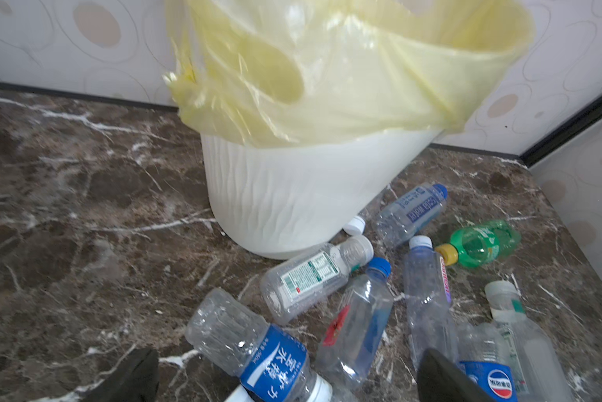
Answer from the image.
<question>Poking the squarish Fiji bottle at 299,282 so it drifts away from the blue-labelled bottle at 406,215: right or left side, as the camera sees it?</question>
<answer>Right.</answer>
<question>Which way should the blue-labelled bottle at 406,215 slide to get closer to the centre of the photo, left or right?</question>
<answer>Left.</answer>
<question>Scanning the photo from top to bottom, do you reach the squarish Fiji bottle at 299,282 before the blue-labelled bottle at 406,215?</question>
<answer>No.</answer>
